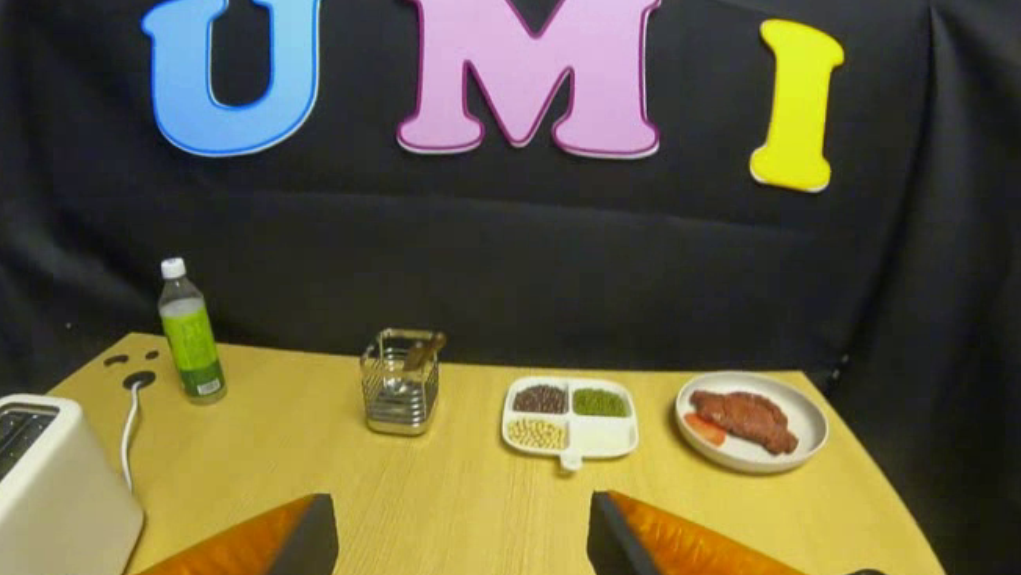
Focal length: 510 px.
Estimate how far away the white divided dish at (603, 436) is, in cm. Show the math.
Real size ≈ 15.7 cm
Opposite edges: (501, 417), (637, 429)
Size in pixels = √((637 - 501)² + (429 - 417)²) = 137 px
Distance = focal length · real size / size in pixels = 510 · 15.7 / 137 = 58.4 cm
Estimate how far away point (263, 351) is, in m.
0.765
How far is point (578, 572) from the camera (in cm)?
37.9
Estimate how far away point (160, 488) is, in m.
0.450
